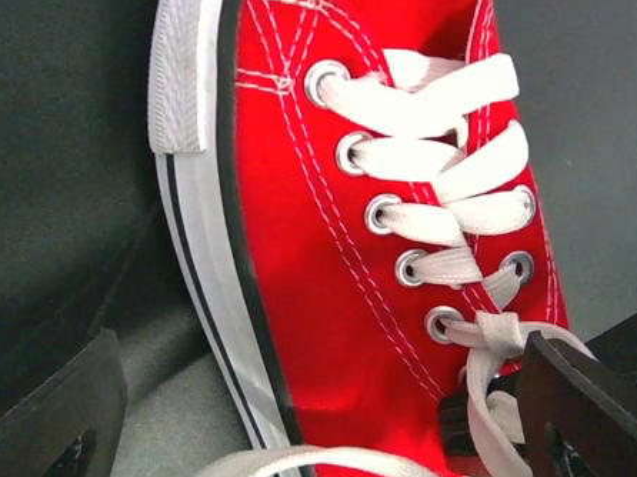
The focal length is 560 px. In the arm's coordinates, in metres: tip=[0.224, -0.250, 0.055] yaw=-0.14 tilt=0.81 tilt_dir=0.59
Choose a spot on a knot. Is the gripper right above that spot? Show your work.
Knot: at (502, 330)
Where the gripper would land: (240, 337)
Gap right in the picture ≈ 0.047 m
Gap up in the picture ≈ 0.002 m
Picture right, in the arm's axes = (cos(yaw), sin(yaw)) = (cos(-0.14), sin(-0.14)) = (0.990, -0.140)
Picture up, in the arm's axes = (-sin(yaw), cos(yaw)) = (0.140, 0.990)
Move = gap right * picture right + gap up * picture up = 0.047 * (0.990, -0.140) + 0.002 * (0.140, 0.990) = (0.047, -0.005) m
Target = tip + move = (0.224, -0.250) + (0.047, -0.005) = (0.271, -0.255) m
Length of the move = sqrt(0.047^2 + (-0.005)^2) = 0.047 m
Lined up (within 0.02 m)? 0.047 >= 0.02, so no
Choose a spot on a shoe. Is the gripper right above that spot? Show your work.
Shoe: at (352, 204)
Where the gripper would land: (240, 337)
Gap right in the picture ≈ 0.021 m
Gap up in the picture ≈ 0.028 m
Picture right, in the arm's axes = (cos(yaw), sin(yaw)) = (cos(-0.14), sin(-0.14)) = (0.990, -0.140)
Picture up, in the arm's axes = (-sin(yaw), cos(yaw)) = (0.140, 0.990)
Move = gap right * picture right + gap up * picture up = 0.021 * (0.990, -0.140) + 0.028 * (0.140, 0.990) = (0.025, 0.025) m
Target = tip + move = (0.224, -0.250) + (0.025, 0.025) = (0.249, -0.225) m
Length of the move = sqrt(0.025^2 + 0.025^2) = 0.035 m
Lined up (within 0.02 m)? 0.035 >= 0.02, so no
